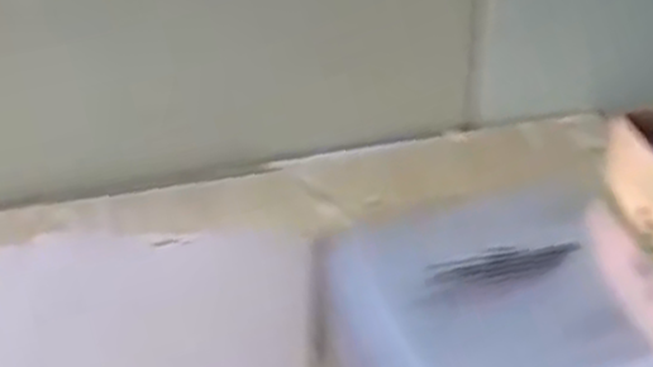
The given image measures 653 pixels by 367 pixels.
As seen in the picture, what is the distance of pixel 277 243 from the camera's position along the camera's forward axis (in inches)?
27.12

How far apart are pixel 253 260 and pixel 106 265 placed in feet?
0.33

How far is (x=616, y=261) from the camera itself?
0.71 meters

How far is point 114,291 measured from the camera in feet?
2.15

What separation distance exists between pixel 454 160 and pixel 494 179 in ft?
0.12

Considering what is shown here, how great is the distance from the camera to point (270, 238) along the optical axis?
0.69 metres

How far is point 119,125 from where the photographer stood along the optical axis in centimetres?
76.9

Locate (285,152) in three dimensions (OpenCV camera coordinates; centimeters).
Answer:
(-3.4, -2.6, 82.2)

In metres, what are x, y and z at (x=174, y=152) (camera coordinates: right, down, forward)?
(-0.124, -0.025, 0.792)

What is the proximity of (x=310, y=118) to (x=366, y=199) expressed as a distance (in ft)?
0.40

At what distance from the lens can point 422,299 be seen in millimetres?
632

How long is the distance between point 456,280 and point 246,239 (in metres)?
0.16

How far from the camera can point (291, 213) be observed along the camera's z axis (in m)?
0.72

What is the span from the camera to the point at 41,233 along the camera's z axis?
2.219ft

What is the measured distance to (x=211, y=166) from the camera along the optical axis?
80.6cm

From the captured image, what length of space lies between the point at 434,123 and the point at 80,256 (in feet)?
1.08

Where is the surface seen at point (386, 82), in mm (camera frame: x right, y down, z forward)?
(53, -86, 810)
